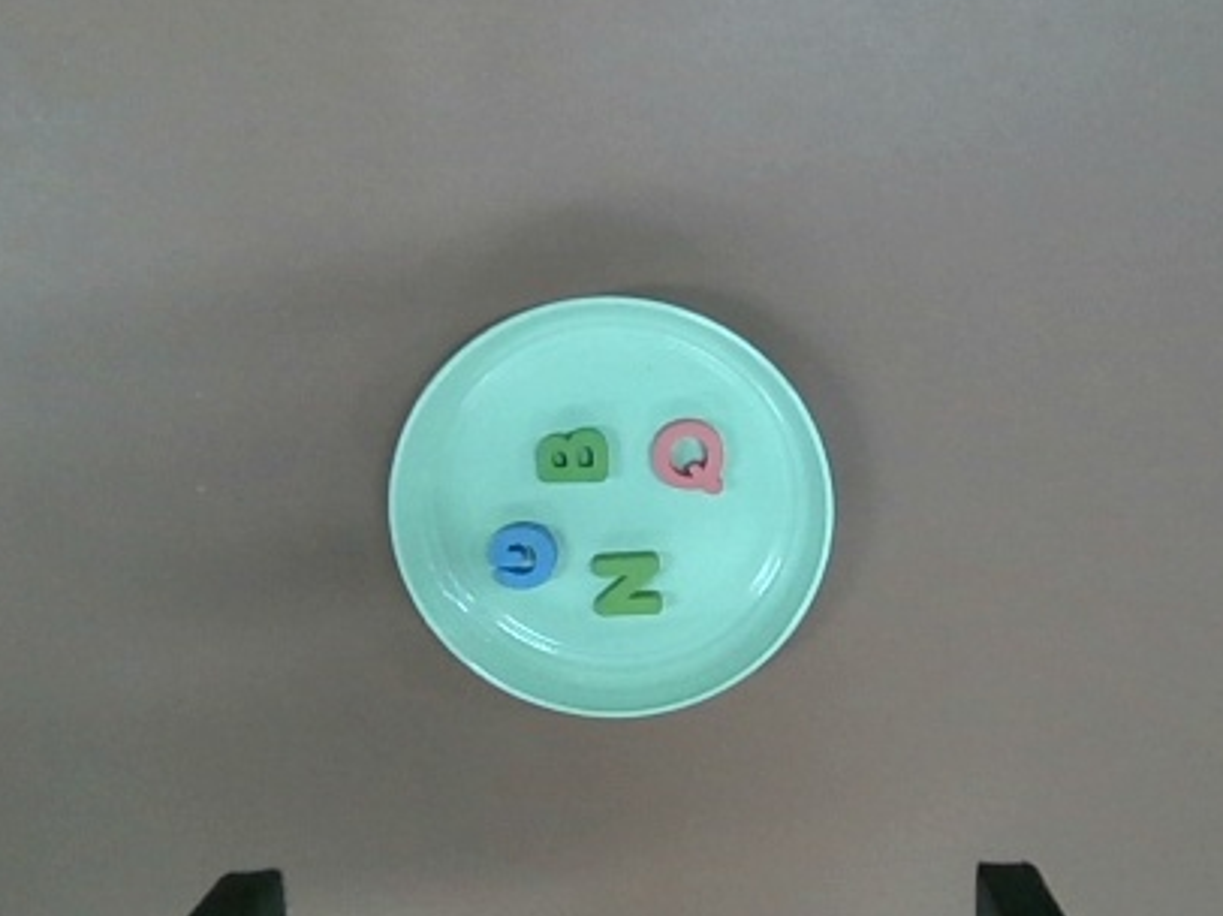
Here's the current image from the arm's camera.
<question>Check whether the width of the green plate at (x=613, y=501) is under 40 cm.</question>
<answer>yes</answer>
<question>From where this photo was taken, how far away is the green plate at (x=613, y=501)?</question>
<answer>543 mm</answer>
